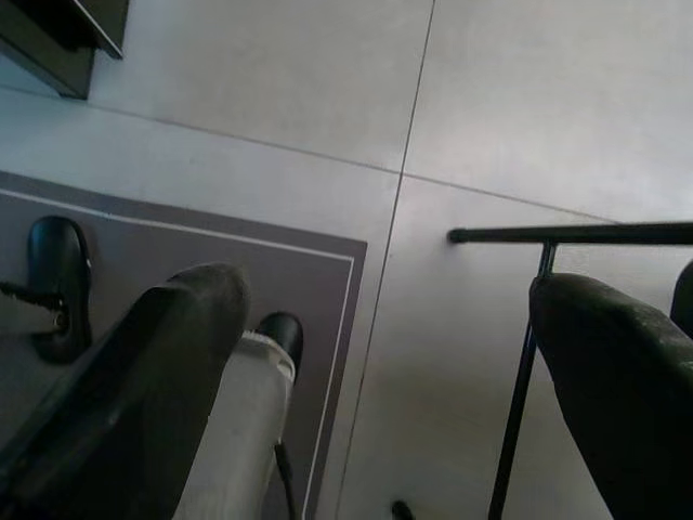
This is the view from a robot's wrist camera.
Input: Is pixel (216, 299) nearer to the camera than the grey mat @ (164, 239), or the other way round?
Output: Pixel (216, 299).
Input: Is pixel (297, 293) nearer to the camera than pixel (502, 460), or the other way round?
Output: Pixel (502, 460).
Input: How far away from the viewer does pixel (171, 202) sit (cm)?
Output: Approximately 62.7 cm.
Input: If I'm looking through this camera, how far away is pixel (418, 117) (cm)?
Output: Approximately 63.5 cm.
